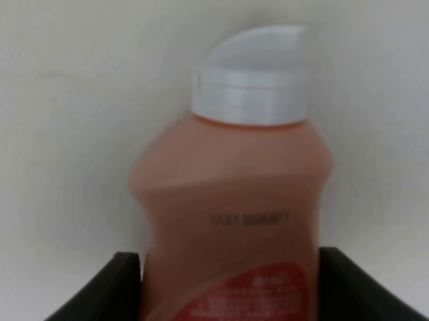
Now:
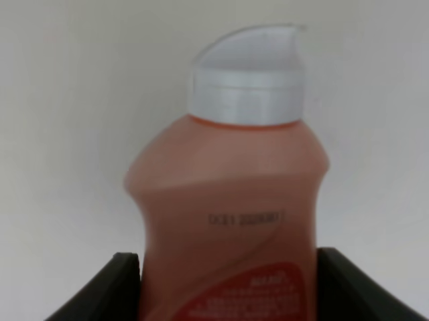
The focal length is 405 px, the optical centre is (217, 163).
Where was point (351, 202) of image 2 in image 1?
out of view
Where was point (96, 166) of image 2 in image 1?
[113, 54]
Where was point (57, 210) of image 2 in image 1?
[49, 125]
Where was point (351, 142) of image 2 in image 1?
out of view
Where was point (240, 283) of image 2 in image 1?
moved
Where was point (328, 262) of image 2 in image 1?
on the gripper
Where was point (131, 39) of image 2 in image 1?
out of view
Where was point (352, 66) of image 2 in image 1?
out of view
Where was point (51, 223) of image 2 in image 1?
[39, 145]
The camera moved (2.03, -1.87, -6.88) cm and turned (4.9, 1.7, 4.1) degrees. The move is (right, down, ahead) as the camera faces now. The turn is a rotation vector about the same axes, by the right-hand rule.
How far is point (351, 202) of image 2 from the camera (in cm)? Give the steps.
In image 1: out of view, so can't triangulate
Estimated depth ≈ 19.8 cm
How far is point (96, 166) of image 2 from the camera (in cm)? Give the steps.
In image 1: (113, 54)
Lens distortion: small
Corrected for the turn = (113, 54) rotated by (-4.9, -1.7, -4.1) degrees = (96, 98)
Parallax in y = 98 − 166 = -68 px
Pixels from centre = 98 − 163 = -65 px
Depth = (focal length × move down − pixels from centre × move ahead) ÷ parallax = (405 × (-1.87) − (-65) × (-6.88)) ÷ (-68) = (-757.35 − 447.2) ÷ (-68) = -1204.55 ÷ (-68) = 17.7 cm
